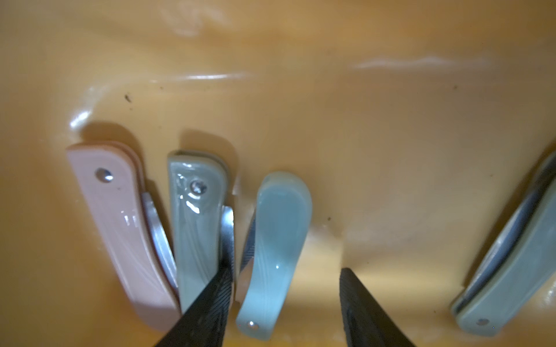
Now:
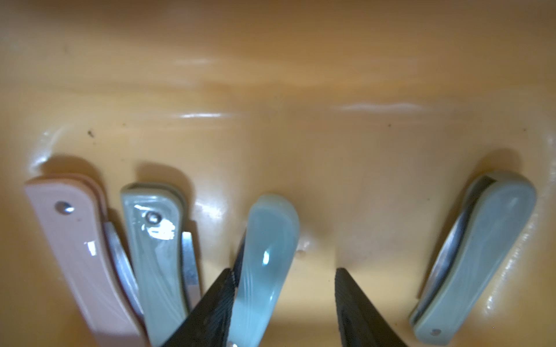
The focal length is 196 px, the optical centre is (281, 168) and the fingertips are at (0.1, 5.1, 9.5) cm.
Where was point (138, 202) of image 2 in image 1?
[183, 170]
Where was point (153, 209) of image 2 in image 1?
[198, 178]
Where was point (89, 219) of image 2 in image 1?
[129, 188]
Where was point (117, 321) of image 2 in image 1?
[154, 292]
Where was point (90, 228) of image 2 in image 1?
[129, 197]
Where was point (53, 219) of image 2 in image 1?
[94, 187]
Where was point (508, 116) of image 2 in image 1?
out of view
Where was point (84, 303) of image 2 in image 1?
[123, 273]
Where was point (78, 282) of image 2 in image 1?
[117, 252]
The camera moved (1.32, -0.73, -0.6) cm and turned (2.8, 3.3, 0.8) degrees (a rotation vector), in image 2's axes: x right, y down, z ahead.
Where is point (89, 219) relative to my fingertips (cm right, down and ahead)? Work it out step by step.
Same point in image 1: (129, 188)
Lens distortion: small
With the camera's turn undone = (129, 188) rotated by (-2.8, -3.3, -0.8) degrees = (109, 201)
Parallax in x = 109 - 89 = 20 px
Pixels from centre = 109 - 281 = -172 px
Depth = (focal length * move right - pixels from centre * move ahead) / parallax = (196 * 1.32 - (-172) * (-0.6)) / 20 = (258.72 - 103.2) / 20 = 155.52 / 20 = 7.8 cm
Right of the camera = (x - centre x) * depth / focal length = (89 - 281) * 7.8 / 196 = -7.6 cm
Down from the camera = (y - centre y) * depth / focal length = (219 - 168) * 7.8 / 196 = 2.0 cm
Offset = (right, down, depth) - fingertips = (-7.6, 2.0, 7.8) - (0.1, 5.1, 9.5) = (-7.7, -3.1, -1.7) cm
Between the fingers? no
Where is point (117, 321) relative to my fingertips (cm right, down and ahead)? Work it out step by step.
Same point in image 1: (154, 292)
Lens distortion: small
With the camera's turn undone = (154, 292) rotated by (-2.8, -3.3, -0.8) degrees = (135, 313)
Parallax in x = 135 - 117 = 18 px
Pixels from centre = 135 - 281 = -146 px
Depth = (focal length * move right - pixels from centre * move ahead) / parallax = (196 * 1.32 - (-146) * (-0.6)) / 18 = (258.72 - 87.6) / 18 = 171.12 / 18 = 9.5 cm
Right of the camera ~ -8.0 cm
Down from the camera ~ 6.9 cm
Offset = (right, down, depth) - fingertips = (-8.0, 6.9, 9.5) - (0.1, 5.1, 9.5) = (-8.1, 1.8, 0.0) cm
Between the fingers? no
